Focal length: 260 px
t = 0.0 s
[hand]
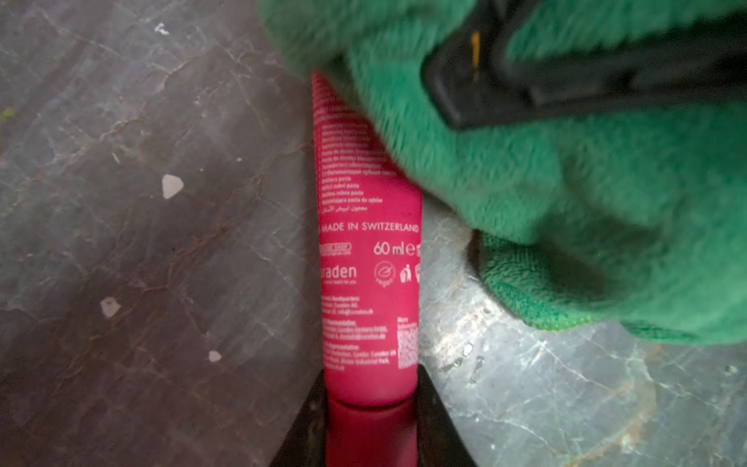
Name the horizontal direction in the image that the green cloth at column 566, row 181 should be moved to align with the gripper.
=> left
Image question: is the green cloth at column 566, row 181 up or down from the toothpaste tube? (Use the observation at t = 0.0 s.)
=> up
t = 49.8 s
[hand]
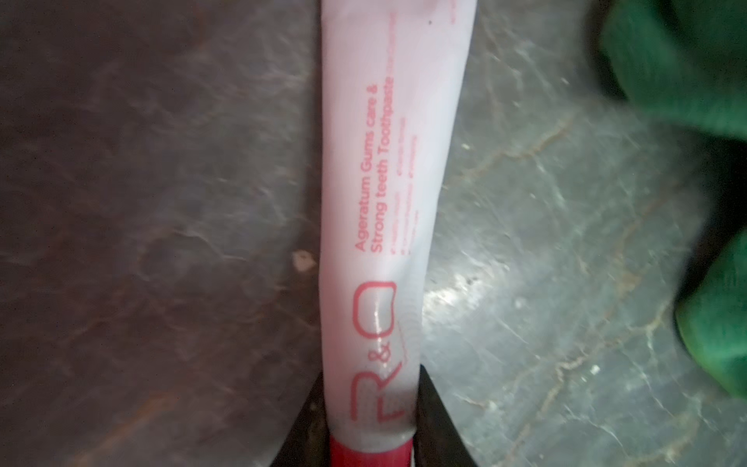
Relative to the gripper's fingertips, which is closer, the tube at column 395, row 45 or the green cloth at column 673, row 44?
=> tube
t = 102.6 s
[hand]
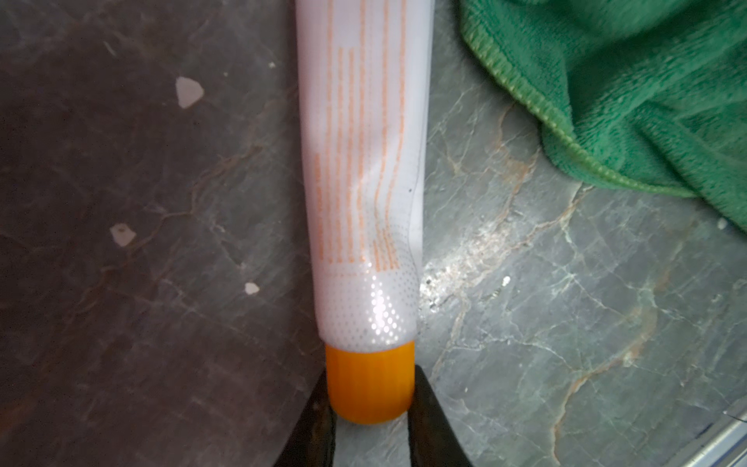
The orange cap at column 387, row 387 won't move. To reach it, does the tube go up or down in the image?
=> down
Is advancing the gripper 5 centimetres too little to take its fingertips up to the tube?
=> No.
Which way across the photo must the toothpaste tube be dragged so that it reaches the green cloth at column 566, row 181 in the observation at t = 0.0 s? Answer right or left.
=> right
